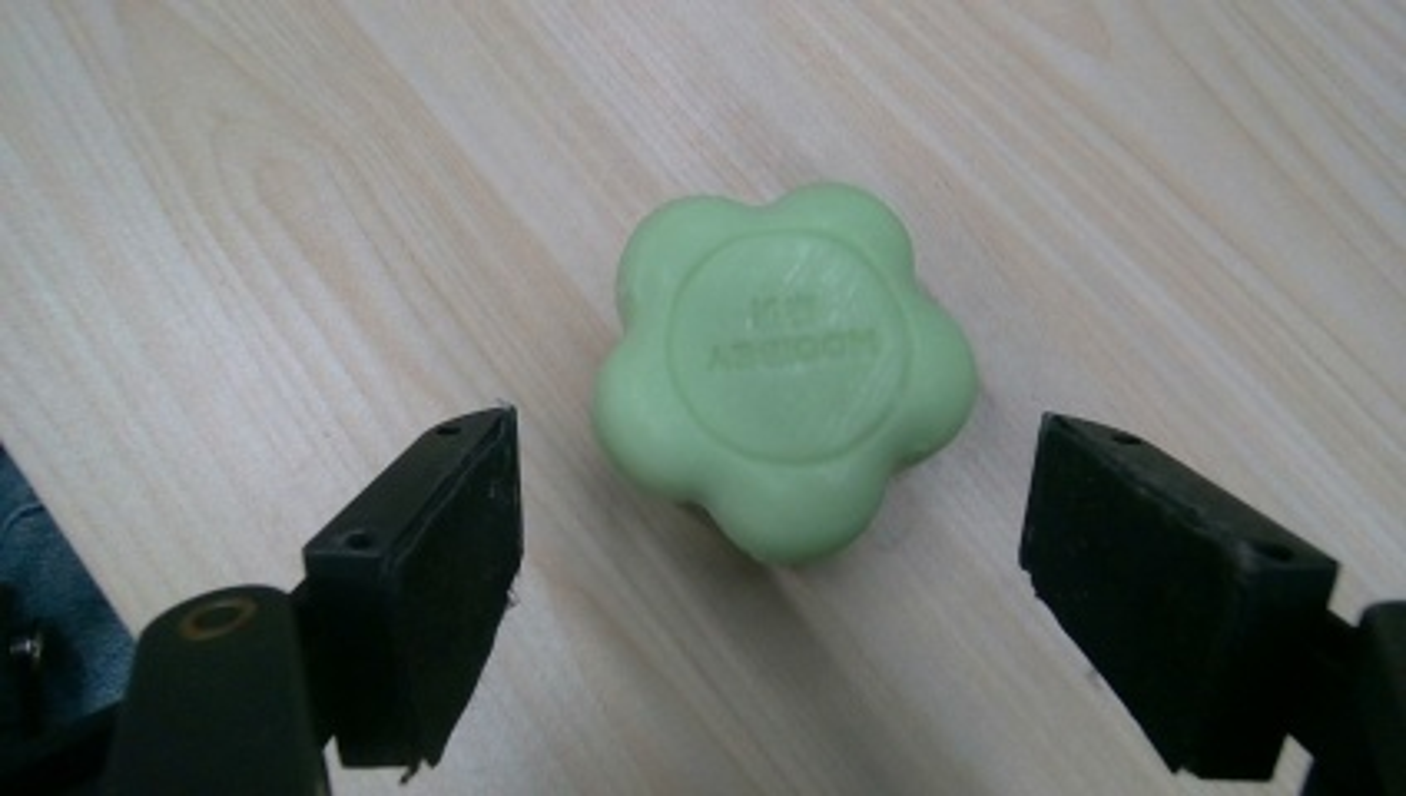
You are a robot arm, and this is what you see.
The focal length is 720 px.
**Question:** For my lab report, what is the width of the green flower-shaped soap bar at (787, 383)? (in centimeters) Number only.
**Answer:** 6.1

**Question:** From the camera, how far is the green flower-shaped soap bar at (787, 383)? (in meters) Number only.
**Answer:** 0.113

